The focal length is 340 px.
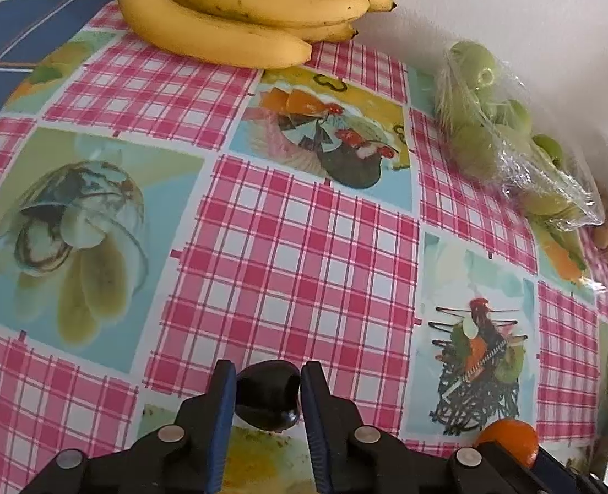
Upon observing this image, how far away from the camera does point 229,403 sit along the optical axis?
0.319 feet

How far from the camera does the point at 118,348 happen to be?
123 millimetres

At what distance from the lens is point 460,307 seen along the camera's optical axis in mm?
187

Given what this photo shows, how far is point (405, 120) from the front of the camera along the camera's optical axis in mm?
251

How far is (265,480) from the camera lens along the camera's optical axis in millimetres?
118

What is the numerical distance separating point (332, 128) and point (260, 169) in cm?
6.5

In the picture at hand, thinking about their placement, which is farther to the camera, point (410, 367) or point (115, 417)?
point (410, 367)

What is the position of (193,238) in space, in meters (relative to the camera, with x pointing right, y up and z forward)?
(-0.052, 0.005, 0.154)

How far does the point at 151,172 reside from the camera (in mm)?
162

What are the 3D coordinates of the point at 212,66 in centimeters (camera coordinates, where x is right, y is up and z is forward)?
(-6.3, 13.6, 22.0)

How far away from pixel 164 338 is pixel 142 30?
21.9cm

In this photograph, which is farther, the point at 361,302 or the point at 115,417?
the point at 361,302

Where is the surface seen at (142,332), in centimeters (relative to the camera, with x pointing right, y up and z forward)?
(-6.9, -3.6, 12.9)

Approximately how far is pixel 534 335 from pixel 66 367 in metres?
0.287

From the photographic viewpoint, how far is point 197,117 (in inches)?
7.32

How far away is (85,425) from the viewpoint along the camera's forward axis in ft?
0.341

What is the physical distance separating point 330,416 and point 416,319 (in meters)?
0.103

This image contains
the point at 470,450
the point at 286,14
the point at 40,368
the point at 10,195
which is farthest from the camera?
the point at 286,14

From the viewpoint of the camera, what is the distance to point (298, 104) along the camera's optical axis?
0.219 meters

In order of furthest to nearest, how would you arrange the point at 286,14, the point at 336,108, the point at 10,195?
the point at 336,108 → the point at 286,14 → the point at 10,195

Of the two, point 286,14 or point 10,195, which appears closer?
point 10,195

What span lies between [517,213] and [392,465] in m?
0.257

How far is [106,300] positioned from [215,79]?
166 mm
